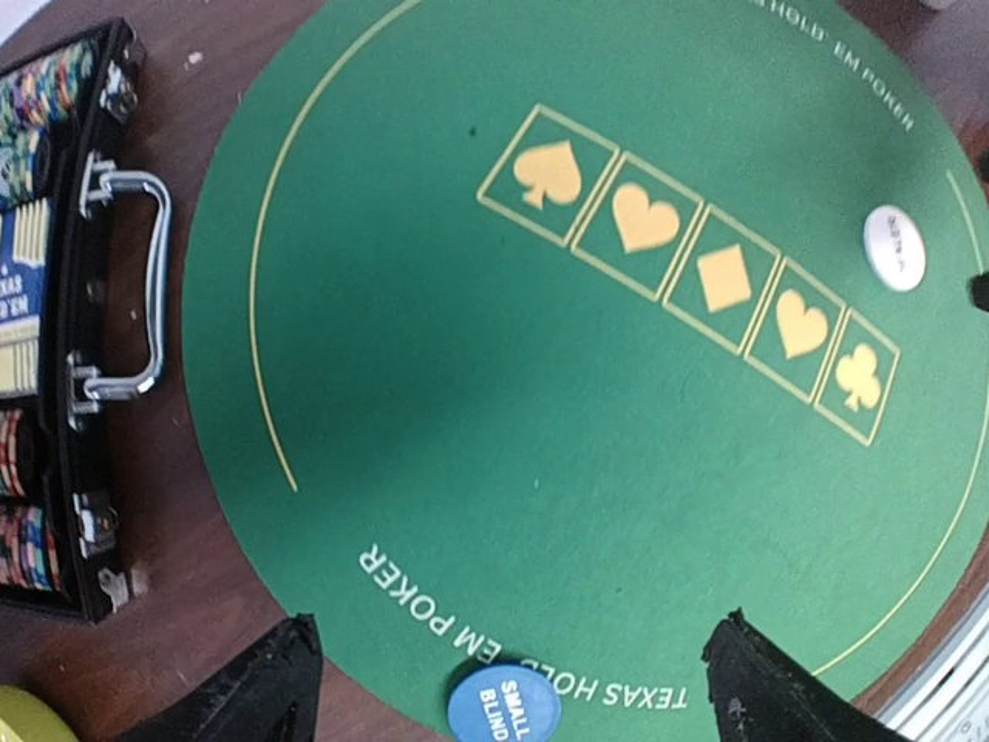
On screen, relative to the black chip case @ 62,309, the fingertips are lower.
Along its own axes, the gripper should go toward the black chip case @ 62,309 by 7.5 in left and 1.9 in up.
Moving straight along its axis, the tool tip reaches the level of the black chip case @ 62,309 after 3.8 in.
